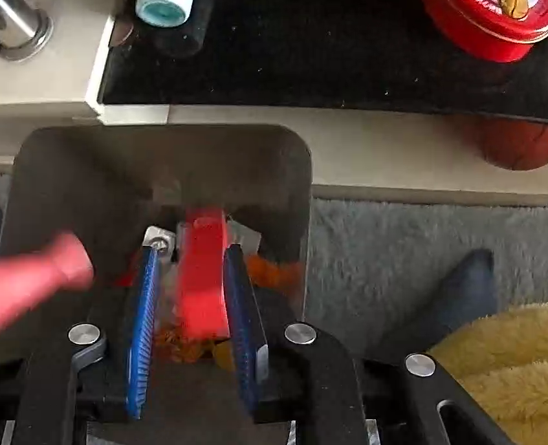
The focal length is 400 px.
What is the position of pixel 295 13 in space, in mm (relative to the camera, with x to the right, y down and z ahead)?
(20, -142, 249)

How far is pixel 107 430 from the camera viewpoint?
0.623ft

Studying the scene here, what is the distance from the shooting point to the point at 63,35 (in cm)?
24.5

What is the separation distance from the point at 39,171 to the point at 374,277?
1.115 feet

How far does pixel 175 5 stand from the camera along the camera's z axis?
0.223 meters

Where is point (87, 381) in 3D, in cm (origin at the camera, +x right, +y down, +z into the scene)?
(-3.3, 3.2, 6.5)

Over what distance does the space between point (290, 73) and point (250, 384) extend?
21.0 centimetres

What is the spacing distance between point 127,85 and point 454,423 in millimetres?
261

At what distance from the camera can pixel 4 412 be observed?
5.7cm

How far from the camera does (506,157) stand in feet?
1.069

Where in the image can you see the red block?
(202, 281)

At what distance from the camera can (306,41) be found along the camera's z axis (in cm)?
24.5

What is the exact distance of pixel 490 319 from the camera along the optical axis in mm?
279

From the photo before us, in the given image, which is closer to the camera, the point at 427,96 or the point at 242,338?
the point at 242,338

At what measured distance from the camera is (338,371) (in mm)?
72

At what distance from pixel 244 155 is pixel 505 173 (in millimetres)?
302

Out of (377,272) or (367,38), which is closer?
(367,38)

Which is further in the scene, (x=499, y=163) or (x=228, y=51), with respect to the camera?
(x=499, y=163)
